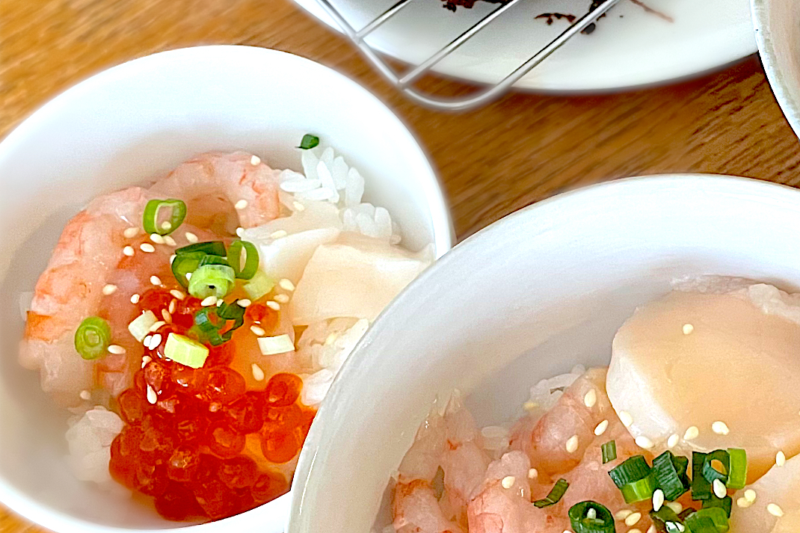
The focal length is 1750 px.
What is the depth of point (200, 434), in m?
0.322
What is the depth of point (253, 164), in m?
0.340
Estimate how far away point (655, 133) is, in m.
0.355
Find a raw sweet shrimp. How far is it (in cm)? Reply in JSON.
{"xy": [130, 265], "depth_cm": 33.0}
